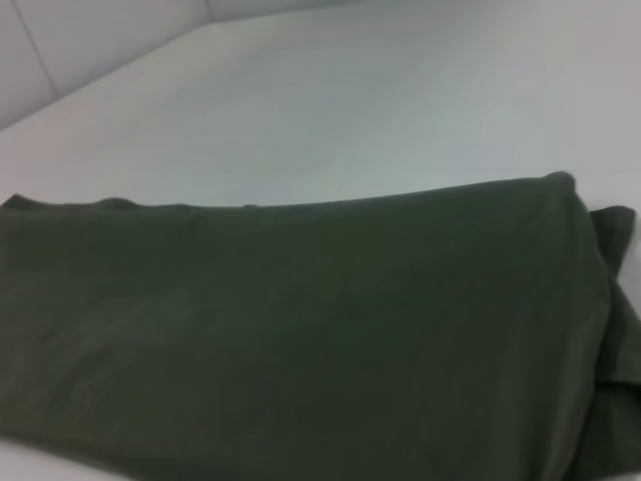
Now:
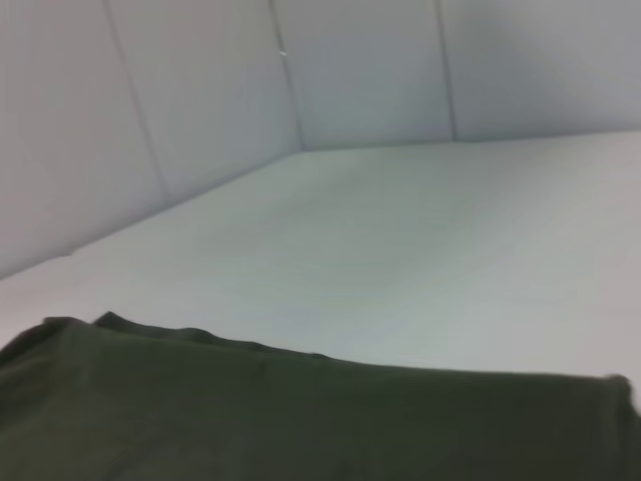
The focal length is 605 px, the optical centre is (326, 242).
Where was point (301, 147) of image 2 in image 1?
[209, 17]
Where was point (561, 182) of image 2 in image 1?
[501, 33]
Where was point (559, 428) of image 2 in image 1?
[523, 325]
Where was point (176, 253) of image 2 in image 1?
[65, 150]
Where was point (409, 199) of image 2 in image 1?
[333, 67]
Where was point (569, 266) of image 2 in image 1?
[518, 126]
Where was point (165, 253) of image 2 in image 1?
[52, 151]
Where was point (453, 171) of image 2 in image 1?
[380, 31]
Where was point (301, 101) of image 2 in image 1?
out of view
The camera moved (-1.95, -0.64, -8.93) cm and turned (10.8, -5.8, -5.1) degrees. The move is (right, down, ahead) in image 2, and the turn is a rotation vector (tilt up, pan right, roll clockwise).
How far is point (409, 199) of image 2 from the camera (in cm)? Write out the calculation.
In image 1: (333, 67)
Lens distortion: small
Corrected for the turn = (333, 67) rotated by (-10.8, 5.8, 5.1) degrees = (403, 189)
Shift in y = 189 - 199 = -10 px
Pixels from centre = 189 - 242 = -53 px
Depth = (focal length * move down - pixels from centre * move ahead) / shift = (605 * (-0.64) - (-53) * (-8.93)) / (-10) = (-387.2 - 473.29) / (-10) = -860.49 / (-10) = 86.0 cm
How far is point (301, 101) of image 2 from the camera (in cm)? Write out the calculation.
In image 1: out of view, so can't triangulate
Depth: about 134.2 cm
